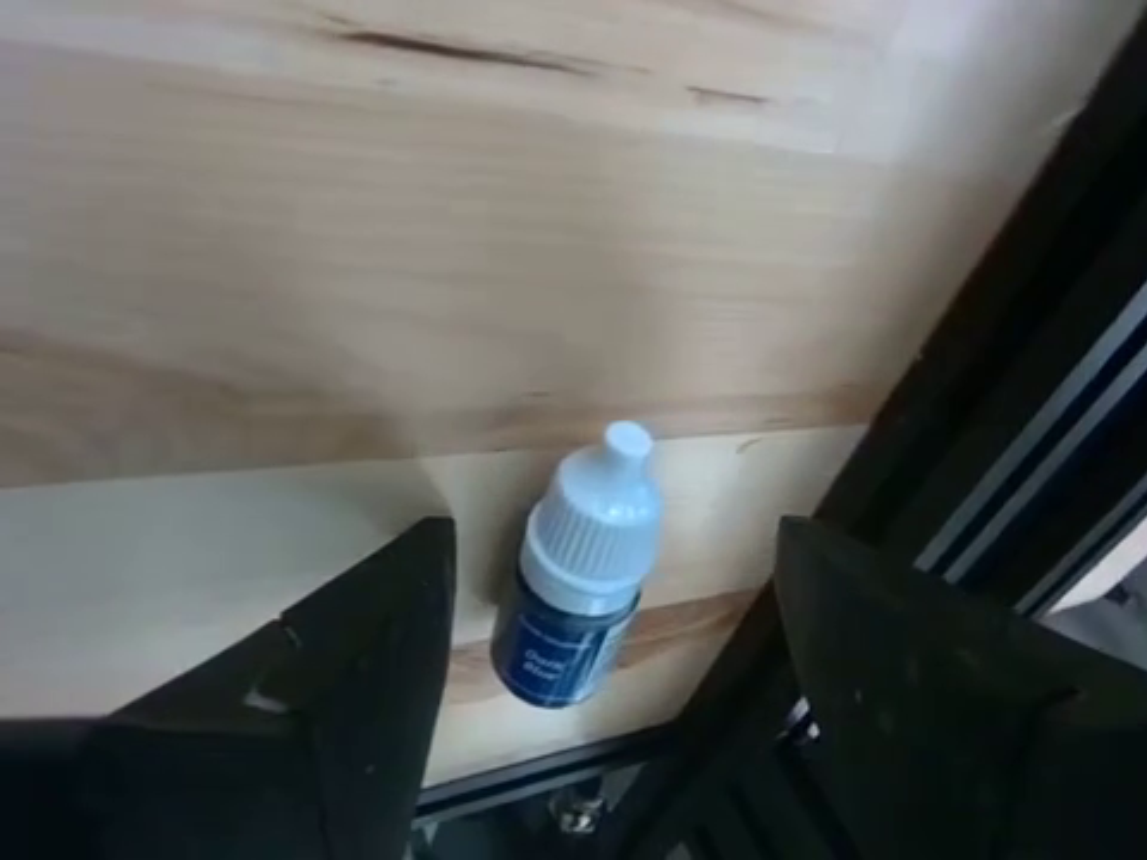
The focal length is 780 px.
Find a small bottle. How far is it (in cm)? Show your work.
Location: (593, 524)
Endpoints: (524, 546), (641, 580)
Apparent size = sqrt((641 - 524)^2 + (580 - 546)^2) = 122 px
True size ≈ 1.7 cm
Depth = focal length * true size / apparent size = 780 * 1.7 / 122 = 10.9 cm
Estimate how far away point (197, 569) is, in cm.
9.8
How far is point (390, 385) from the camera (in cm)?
9.0
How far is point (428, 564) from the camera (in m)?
0.091
